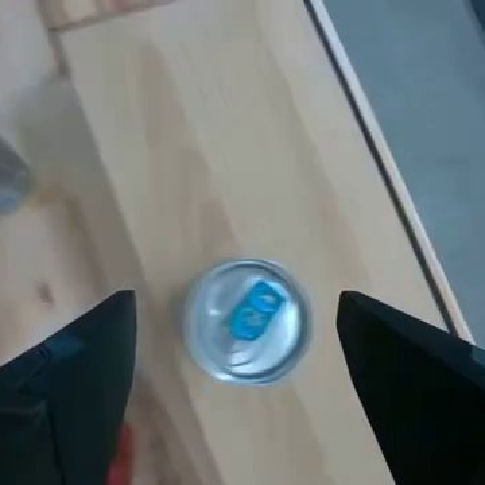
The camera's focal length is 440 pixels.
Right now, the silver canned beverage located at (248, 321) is 6.9 centimetres from the gripper tips.
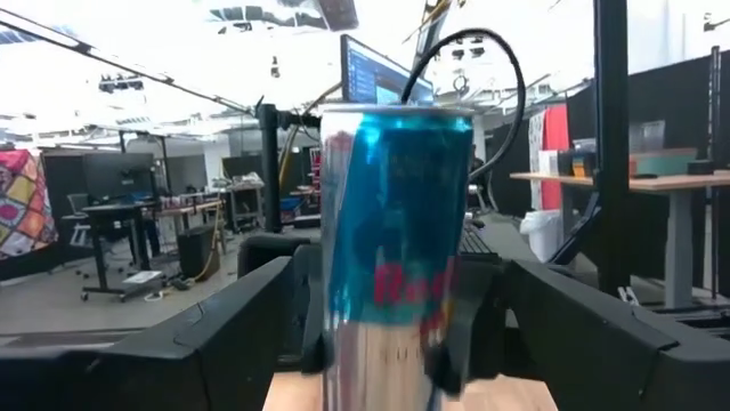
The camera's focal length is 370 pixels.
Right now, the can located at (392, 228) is 1.3 centimetres from the gripper tips.
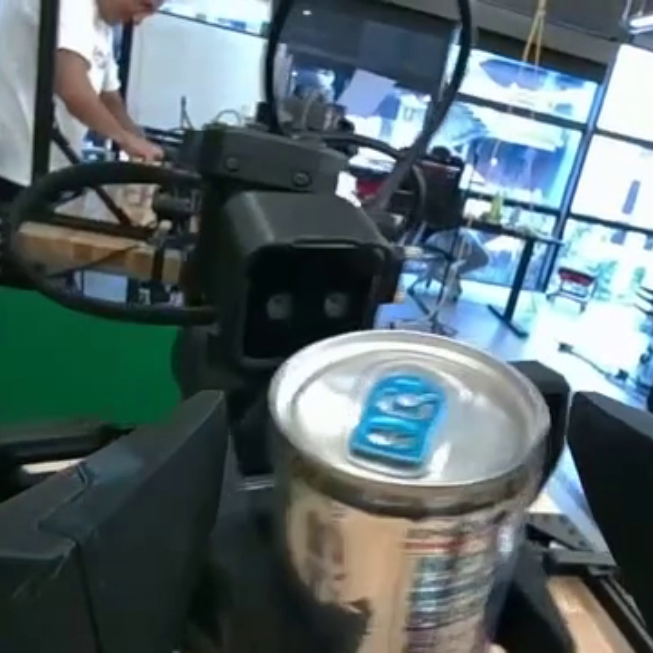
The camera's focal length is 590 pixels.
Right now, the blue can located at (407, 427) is 0.3 centimetres from the gripper tips.
